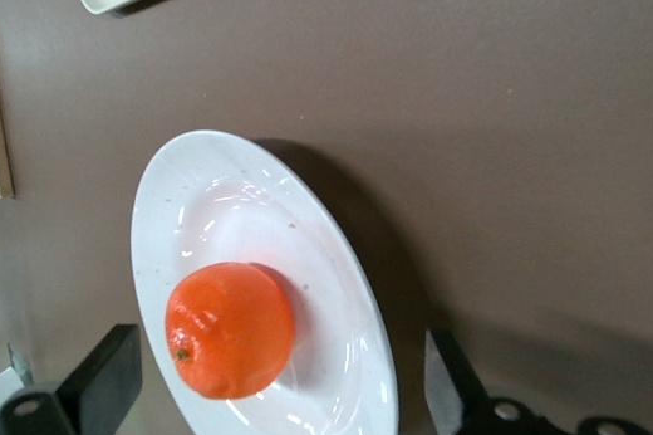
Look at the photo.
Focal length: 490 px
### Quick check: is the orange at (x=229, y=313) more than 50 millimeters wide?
yes

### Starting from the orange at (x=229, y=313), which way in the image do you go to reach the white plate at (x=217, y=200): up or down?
up

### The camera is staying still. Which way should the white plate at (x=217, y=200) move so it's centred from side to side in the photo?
right

